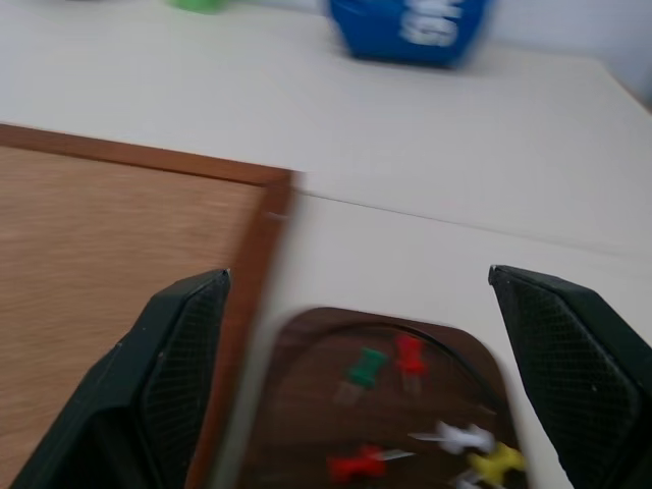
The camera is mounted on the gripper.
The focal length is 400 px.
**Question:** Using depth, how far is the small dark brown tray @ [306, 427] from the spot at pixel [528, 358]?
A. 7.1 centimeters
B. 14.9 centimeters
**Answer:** A. 7.1 centimeters

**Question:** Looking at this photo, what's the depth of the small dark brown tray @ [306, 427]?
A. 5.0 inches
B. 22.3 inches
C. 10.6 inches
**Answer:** A. 5.0 inches

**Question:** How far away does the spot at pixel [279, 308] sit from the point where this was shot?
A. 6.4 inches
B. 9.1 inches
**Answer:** A. 6.4 inches

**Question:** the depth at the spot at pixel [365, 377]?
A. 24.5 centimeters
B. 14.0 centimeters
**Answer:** B. 14.0 centimeters

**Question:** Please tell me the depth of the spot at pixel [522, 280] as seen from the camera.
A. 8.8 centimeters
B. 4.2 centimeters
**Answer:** A. 8.8 centimeters

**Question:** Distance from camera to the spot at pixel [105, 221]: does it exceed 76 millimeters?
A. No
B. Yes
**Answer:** B. Yes

